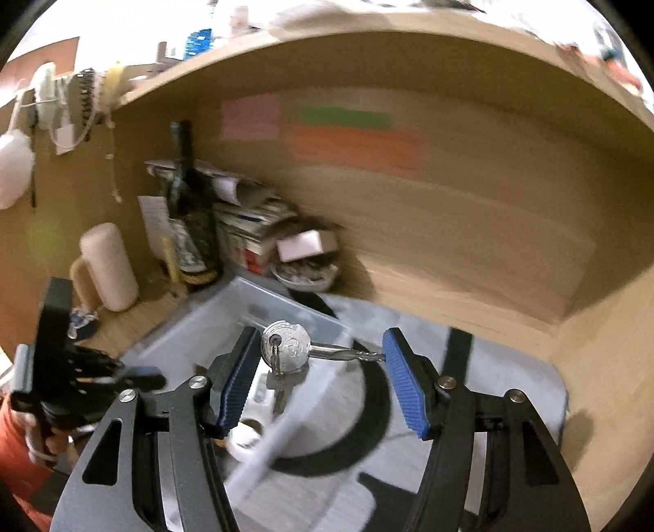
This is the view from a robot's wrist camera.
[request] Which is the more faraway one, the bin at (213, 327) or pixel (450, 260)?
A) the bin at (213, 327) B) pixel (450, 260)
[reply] B
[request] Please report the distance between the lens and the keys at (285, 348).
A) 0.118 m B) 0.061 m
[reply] A
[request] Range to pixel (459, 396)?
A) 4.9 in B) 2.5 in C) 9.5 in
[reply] B
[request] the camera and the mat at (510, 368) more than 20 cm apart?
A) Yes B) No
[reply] A
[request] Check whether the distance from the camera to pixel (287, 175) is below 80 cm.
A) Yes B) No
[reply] A
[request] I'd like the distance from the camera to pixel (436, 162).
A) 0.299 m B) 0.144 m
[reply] A
